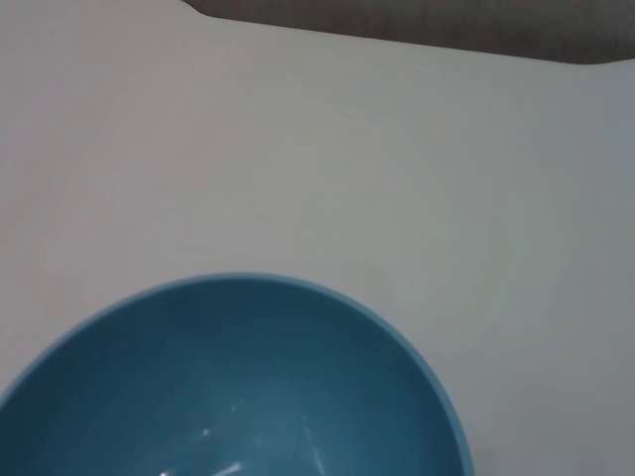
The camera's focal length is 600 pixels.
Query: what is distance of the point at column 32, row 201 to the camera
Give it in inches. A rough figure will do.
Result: Depth: 15 inches.
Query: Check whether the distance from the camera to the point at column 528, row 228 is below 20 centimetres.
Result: No.
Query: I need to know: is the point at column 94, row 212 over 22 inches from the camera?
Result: No.
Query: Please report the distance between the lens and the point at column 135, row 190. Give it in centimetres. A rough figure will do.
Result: Its depth is about 37 centimetres.
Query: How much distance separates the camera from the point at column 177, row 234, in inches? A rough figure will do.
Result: 14 inches.
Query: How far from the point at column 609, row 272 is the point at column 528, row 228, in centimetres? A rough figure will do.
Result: Somewhere around 5 centimetres.
